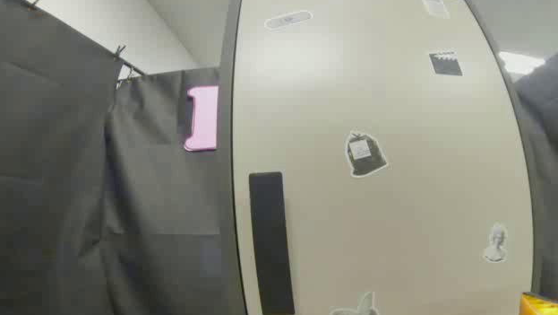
**Which object has the greater depth, the black vertical handle at 270,244 or the spot at pixel 204,192?**
spot at pixel 204,192

**I'm wondering how far the grey cabinet door at 382,220 is from the black vertical handle at 270,244. Use centimetres.**
11.4

**From where the camera sits, does the spot at pixel 466,170 lie nearer than the spot at pixel 198,199? Reply YES or NO.**
YES

**Who's farther from the camera here, the spot at pixel 161,201 or the spot at pixel 400,202?**
spot at pixel 161,201

**please estimate depth for the grey cabinet door at 382,220
Use centimetres.**
26.1

